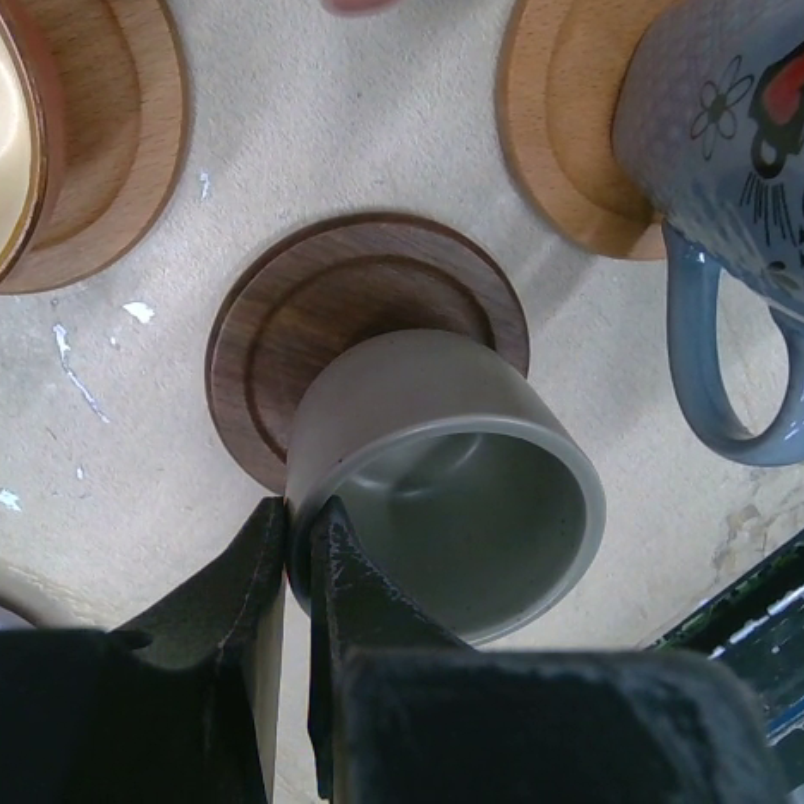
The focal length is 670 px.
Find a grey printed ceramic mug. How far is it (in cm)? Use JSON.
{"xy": [749, 115], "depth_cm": 10.3}
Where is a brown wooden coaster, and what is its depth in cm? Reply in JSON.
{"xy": [349, 280], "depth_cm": 17.0}
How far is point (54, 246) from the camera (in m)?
0.156
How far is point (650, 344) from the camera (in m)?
0.199
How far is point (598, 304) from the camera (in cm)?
19.0
